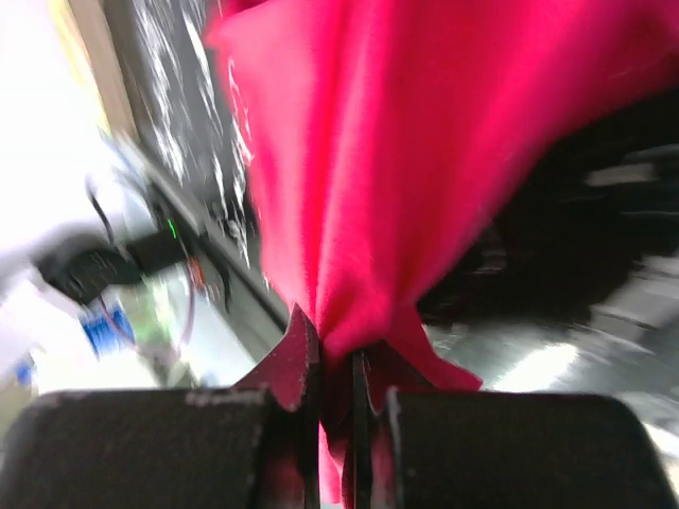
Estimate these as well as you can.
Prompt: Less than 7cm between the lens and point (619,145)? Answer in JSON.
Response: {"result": false}

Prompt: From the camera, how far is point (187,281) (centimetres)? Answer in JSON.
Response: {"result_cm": 60.5}

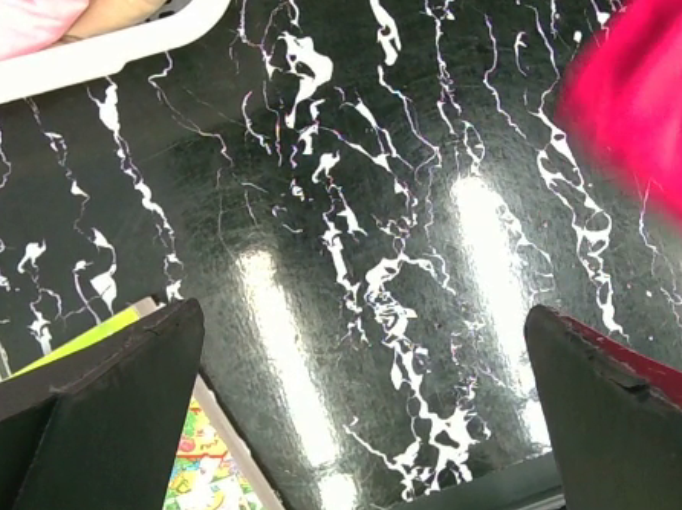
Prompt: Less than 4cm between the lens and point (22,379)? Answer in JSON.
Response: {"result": false}

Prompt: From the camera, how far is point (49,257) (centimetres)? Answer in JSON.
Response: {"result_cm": 37.7}

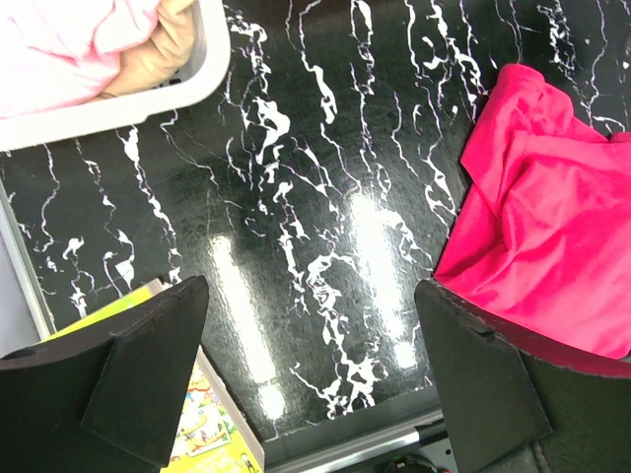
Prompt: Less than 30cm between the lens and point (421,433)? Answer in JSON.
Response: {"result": false}

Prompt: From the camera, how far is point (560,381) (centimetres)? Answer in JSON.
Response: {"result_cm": 6.3}

